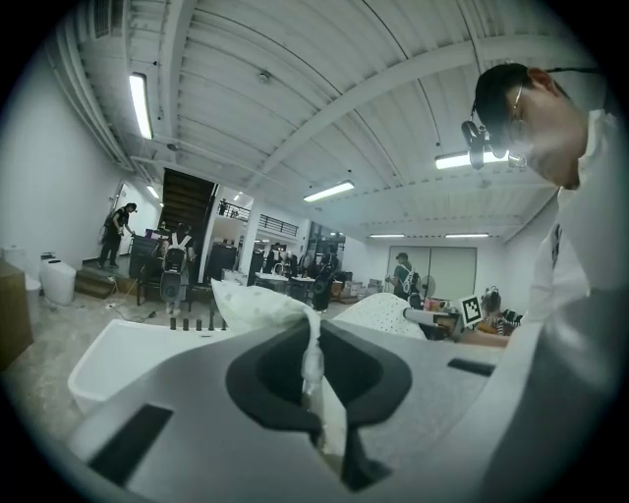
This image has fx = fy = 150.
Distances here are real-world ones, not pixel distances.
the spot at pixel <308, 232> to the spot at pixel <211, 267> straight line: 3.47 m.
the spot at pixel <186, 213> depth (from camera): 3.14 m.
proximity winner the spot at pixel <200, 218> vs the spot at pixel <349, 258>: The spot at pixel <200, 218>.
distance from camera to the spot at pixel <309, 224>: 5.56 m.
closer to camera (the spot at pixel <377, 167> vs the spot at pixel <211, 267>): The spot at pixel <377, 167>.
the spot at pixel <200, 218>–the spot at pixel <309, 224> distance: 3.58 m.
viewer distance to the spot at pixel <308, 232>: 5.52 m.
